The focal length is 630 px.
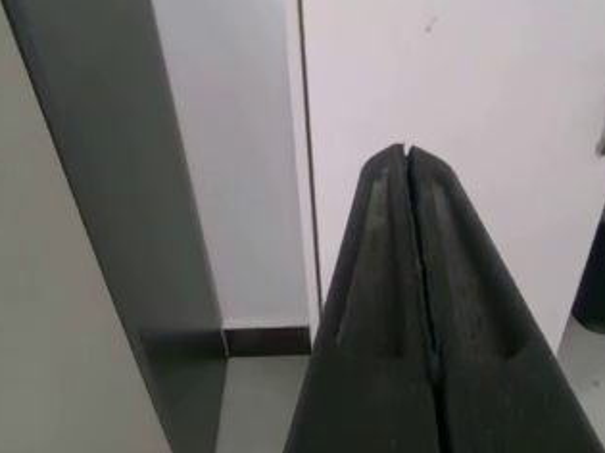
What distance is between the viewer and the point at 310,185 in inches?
18.77

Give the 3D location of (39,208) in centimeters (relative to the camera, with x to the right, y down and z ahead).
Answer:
(-19.9, -1.5, 50.0)

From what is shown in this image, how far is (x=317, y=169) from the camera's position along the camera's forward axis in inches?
18.39

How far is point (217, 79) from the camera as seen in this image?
71.9 cm

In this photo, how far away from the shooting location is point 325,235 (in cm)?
51.2

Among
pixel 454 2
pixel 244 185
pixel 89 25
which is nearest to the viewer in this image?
pixel 454 2

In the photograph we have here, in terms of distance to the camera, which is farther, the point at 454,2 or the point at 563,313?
the point at 563,313

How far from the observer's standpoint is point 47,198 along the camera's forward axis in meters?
0.493

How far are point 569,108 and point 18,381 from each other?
573mm

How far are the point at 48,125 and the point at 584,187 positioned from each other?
39.7cm

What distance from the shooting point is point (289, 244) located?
0.888 m

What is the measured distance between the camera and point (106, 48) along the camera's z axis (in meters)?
0.530

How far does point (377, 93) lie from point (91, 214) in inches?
9.57

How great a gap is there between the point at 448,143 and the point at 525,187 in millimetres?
79

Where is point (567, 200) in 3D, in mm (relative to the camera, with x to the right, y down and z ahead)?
(209, -21, 489)

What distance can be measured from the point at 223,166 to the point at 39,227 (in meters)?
0.313

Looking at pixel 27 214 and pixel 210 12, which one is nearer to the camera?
pixel 27 214

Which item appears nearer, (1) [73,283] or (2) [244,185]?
(1) [73,283]

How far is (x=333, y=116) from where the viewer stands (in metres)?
0.435

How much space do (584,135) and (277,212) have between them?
46.9 centimetres

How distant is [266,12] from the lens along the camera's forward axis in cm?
66.2

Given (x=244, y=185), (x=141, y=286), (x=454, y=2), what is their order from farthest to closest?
(x=244, y=185) → (x=141, y=286) → (x=454, y=2)

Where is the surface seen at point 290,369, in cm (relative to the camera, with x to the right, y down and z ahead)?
(-1.9, 22.3, 101.7)
